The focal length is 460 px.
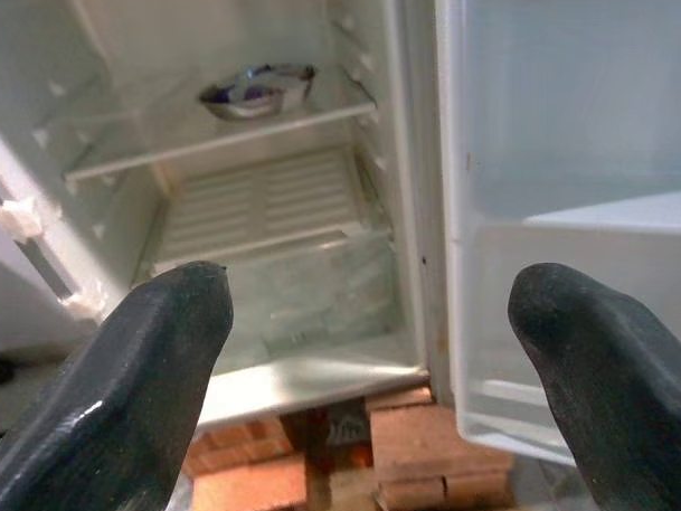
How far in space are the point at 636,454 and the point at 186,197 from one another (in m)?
0.772

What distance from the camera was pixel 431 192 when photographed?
0.446m

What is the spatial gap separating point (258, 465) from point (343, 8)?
0.743m

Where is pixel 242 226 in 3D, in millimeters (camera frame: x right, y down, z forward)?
(-144, -41, 658)

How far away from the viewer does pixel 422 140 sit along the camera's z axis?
423 millimetres

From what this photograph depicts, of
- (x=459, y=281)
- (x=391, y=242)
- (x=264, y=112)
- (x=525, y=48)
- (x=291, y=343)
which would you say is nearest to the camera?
(x=525, y=48)

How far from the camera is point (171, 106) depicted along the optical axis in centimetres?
56.0

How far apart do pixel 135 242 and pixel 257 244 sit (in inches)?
7.55

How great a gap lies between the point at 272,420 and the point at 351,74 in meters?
0.552

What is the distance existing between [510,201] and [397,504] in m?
0.561

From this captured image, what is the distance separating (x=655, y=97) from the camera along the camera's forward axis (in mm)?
325

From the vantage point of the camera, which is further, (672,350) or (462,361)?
(462,361)

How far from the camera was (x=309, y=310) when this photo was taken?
709mm

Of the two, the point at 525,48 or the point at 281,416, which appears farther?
the point at 281,416

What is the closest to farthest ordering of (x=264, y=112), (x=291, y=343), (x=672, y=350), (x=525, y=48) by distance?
(x=672, y=350) → (x=525, y=48) → (x=264, y=112) → (x=291, y=343)

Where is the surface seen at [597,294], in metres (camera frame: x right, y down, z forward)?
(0.045, 0.007, 0.078)

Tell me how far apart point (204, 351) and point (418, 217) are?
428 millimetres

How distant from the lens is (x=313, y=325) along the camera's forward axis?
0.733m

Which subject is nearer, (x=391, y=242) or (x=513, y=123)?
(x=513, y=123)

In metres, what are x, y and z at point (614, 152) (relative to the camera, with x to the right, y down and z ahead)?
(0.216, -0.081, 0.354)

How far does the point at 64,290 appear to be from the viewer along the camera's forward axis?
507 millimetres

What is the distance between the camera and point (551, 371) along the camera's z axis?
8.9 cm

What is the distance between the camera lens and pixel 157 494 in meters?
0.069
